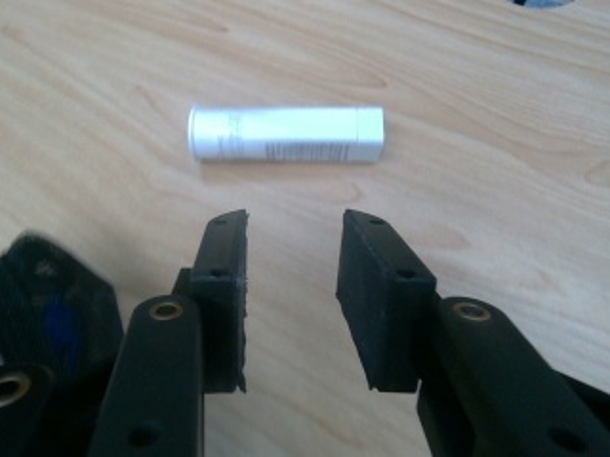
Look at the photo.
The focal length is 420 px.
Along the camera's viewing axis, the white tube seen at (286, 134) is 188mm out.
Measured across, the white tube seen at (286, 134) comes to 24mm.
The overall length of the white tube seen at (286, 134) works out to 88mm.
